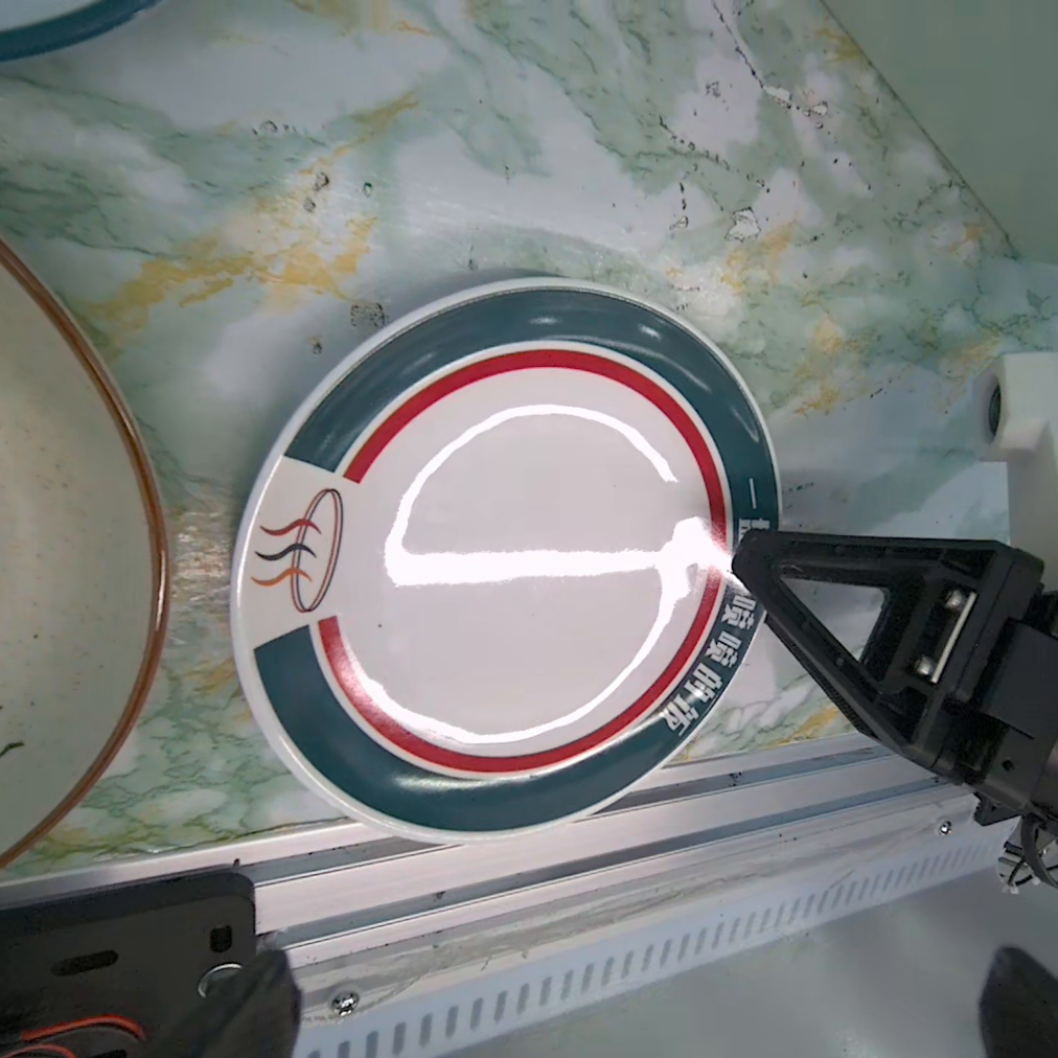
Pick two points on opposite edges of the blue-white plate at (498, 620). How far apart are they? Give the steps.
Physical size ≈ 18.0 cm
Edge pixels: (452, 837), (552, 280)
Size in pixels = √((552 - 452)² + (837 - 280)²) = 566 px
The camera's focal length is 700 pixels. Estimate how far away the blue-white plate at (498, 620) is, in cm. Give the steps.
Depth = focal length · physical size / size in pixels = 700 · 18.0 / 566 = 22.3 cm
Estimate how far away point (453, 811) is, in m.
0.25
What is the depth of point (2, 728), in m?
0.17
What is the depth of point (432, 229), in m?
0.19
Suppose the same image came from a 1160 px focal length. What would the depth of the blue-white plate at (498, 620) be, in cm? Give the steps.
Depth = focal length · physical size / size in pixels = 1160 · 18.0 / 566 = 36.9 cm
